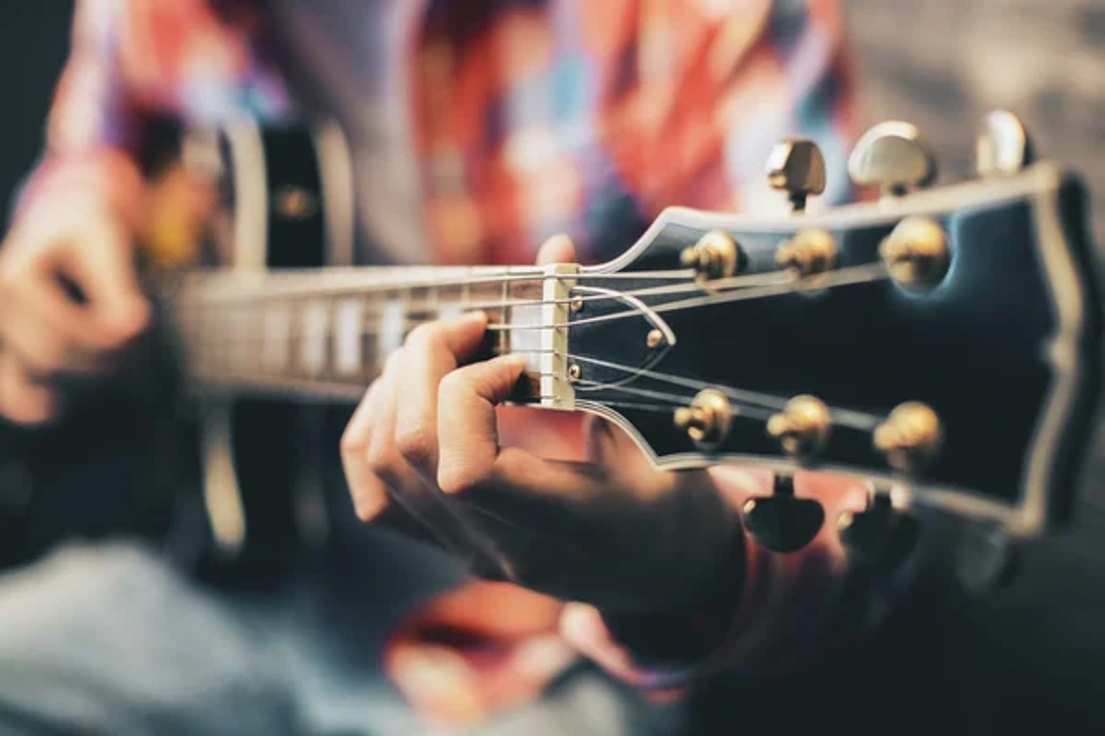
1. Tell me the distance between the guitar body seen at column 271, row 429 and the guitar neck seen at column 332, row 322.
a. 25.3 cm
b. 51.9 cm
a.
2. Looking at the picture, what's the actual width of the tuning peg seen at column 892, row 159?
2.1 cm
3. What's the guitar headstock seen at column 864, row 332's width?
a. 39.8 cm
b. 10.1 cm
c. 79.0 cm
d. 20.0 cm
b.
